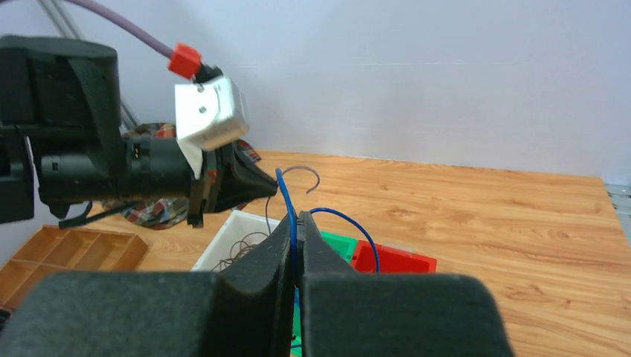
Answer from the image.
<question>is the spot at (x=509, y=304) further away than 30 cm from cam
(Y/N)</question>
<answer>Y.</answer>
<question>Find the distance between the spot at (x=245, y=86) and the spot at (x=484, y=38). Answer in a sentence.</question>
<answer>The vector from the spot at (x=245, y=86) to the spot at (x=484, y=38) has a length of 47.7 cm.</answer>
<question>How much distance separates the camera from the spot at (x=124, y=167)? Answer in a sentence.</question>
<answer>The spot at (x=124, y=167) has a depth from the camera of 25.6 cm.</answer>
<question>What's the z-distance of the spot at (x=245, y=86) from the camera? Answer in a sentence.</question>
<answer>The spot at (x=245, y=86) appears at a camera distance of 72.2 cm.</answer>
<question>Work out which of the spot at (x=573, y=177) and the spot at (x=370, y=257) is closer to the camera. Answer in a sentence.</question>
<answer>Out of the spot at (x=573, y=177) and the spot at (x=370, y=257), closest to the camera is the spot at (x=370, y=257).</answer>
